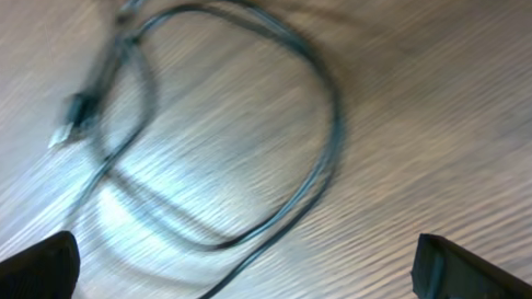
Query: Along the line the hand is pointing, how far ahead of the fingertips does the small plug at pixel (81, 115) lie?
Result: 10.7 cm
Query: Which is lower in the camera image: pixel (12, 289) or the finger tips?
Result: pixel (12, 289)
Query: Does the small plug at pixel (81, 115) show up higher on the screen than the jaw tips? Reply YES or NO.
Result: YES
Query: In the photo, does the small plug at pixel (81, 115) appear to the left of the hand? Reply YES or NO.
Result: YES
